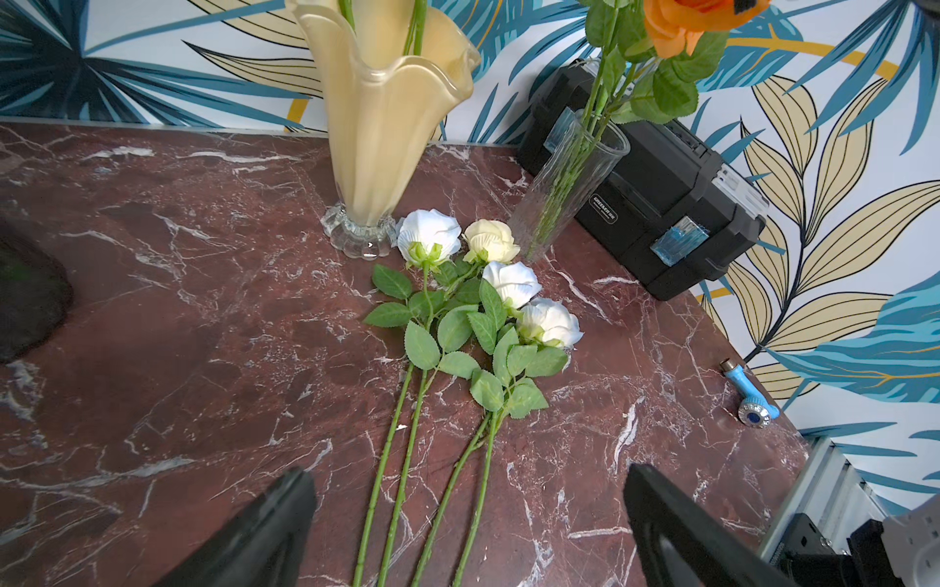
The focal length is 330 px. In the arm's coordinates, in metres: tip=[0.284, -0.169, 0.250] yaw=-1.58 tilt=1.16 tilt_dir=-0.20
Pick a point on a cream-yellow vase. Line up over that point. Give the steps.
Cream-yellow vase: pixel (389, 94)
Where the gripper would land: (353, 533)
Gap right in the picture: about -0.051 m (as if seen from straight overhead; perspective puts the point's pixel right of the landing spot)
Gap up in the picture: about 0.235 m
Picture right, in the arm's axes = (cos(yaw), sin(yaw)) = (cos(-1.58), sin(-1.58)) = (-0.009, -1.000)
Picture up, in the arm's axes = (-sin(yaw), cos(yaw)) = (1.000, -0.009)
Move = gap right * picture right + gap up * picture up = -0.051 * (-0.009, -1.000) + 0.235 * (1.000, -0.009) = (0.235, 0.049) m
New position = tip + move = (0.284, -0.169) + (0.235, 0.049) = (0.519, -0.120) m
Distance to move = sqrt(0.235^2 + 0.049^2) = 0.240 m
Lined up before moving (within 0.02 m)? 0.240 >= 0.02, so no
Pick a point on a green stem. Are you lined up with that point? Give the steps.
Green stem: pixel (389, 437)
Where the gripper would land: (353, 533)
Gap right in the picture: about 0.017 m
Gap up in the picture: about 0.070 m
Picture right, in the arm's axes = (cos(yaw), sin(yaw)) = (cos(-1.58), sin(-1.58)) = (-0.009, -1.000)
Picture up, in the arm's axes = (-sin(yaw), cos(yaw)) = (1.000, -0.009)
Move = gap right * picture right + gap up * picture up = 0.017 * (-0.009, -1.000) + 0.070 * (1.000, -0.009) = (0.070, -0.018) m
New position = tip + move = (0.284, -0.169) + (0.070, -0.018) = (0.354, -0.187) m
Distance to move = sqrt(0.070^2 + (-0.018)^2) = 0.072 m
Lined up (within 0.02 m)? 0.072 >= 0.02, so no
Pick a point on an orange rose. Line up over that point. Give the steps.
Orange rose: pixel (677, 21)
Where the gripper would land: (353, 533)
Gap right in the picture: about 0.095 m
Gap up in the picture: about 0.216 m
Picture right, in the arm's axes = (cos(yaw), sin(yaw)) = (cos(-1.58), sin(-1.58)) = (-0.009, -1.000)
Picture up, in the arm's axes = (-sin(yaw), cos(yaw)) = (1.000, -0.009)
Move = gap right * picture right + gap up * picture up = 0.095 * (-0.009, -1.000) + 0.216 * (1.000, -0.009) = (0.215, -0.097) m
New position = tip + move = (0.284, -0.169) + (0.215, -0.097) = (0.499, -0.266) m
Distance to move = sqrt(0.215^2 + (-0.097)^2) = 0.236 m
Lined up before moving (within 0.02 m)? 0.236 >= 0.02, so no
